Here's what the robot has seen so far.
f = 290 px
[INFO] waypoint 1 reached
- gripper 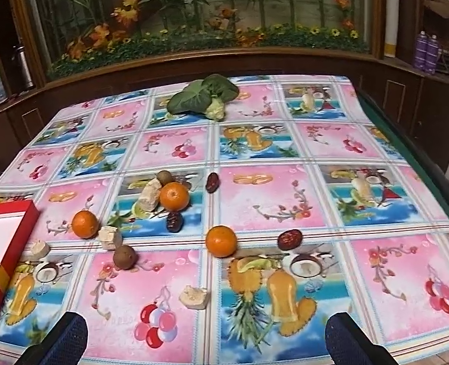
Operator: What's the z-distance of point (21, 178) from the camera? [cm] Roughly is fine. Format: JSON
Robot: {"estimate_cm": 46}
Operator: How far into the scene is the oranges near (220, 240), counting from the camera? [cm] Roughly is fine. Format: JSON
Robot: {"estimate_cm": 28}
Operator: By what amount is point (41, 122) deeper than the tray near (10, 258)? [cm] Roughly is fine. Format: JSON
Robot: {"estimate_cm": 112}
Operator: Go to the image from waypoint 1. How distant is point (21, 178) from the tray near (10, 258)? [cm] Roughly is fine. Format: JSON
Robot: {"estimate_cm": 24}
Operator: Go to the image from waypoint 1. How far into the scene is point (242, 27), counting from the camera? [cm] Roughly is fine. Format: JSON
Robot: {"estimate_cm": 128}
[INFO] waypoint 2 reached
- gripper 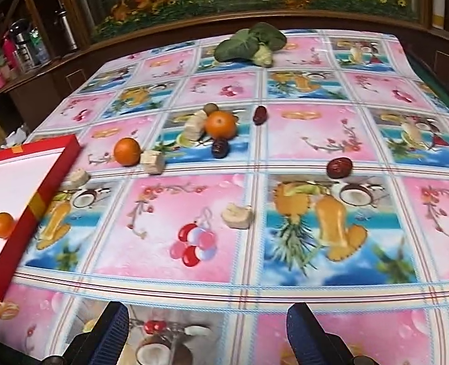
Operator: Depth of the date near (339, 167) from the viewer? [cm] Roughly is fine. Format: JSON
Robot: {"estimate_cm": 26}
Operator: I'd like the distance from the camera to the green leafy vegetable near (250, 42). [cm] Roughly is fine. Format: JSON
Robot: {"estimate_cm": 51}
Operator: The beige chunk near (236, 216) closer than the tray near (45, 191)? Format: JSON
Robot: {"estimate": true}
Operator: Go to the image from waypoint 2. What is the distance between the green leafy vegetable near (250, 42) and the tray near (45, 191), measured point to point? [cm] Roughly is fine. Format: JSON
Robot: {"estimate_cm": 44}
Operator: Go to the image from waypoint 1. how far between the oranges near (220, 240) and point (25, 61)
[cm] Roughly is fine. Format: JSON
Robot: {"estimate_cm": 166}
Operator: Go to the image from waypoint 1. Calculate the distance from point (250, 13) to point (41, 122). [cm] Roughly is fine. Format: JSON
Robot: {"estimate_cm": 127}
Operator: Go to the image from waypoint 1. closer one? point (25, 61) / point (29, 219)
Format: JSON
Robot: {"estimate": "point (29, 219)"}
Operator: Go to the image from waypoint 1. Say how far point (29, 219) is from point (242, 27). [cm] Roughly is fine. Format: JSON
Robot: {"estimate_cm": 131}
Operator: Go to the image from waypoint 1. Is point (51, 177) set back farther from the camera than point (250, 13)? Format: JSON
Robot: {"estimate": false}
